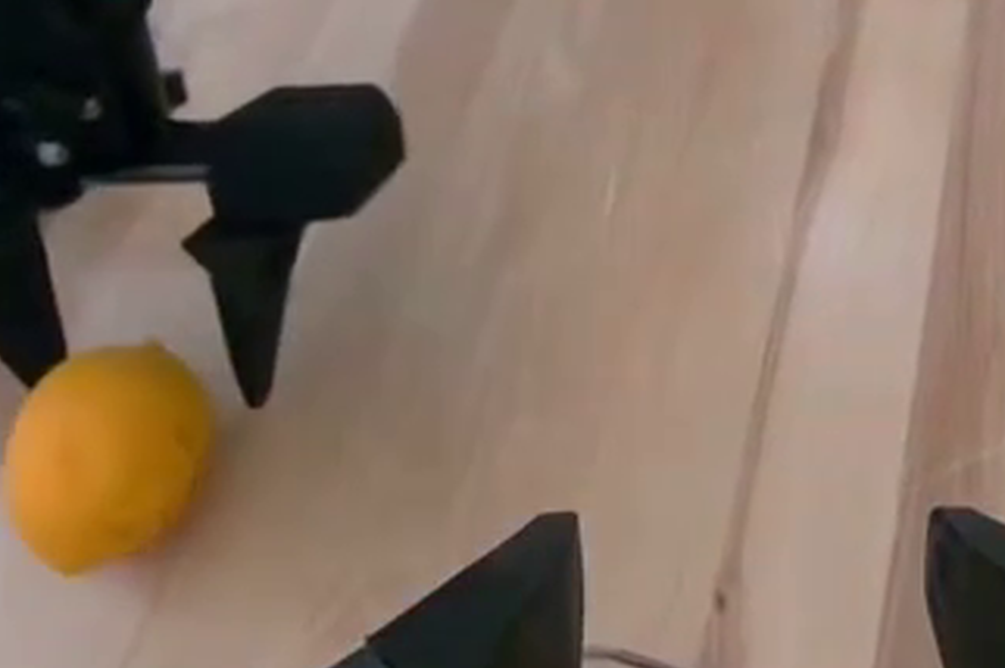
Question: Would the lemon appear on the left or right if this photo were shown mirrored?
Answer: Right.

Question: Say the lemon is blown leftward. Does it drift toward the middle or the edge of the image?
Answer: The edge.

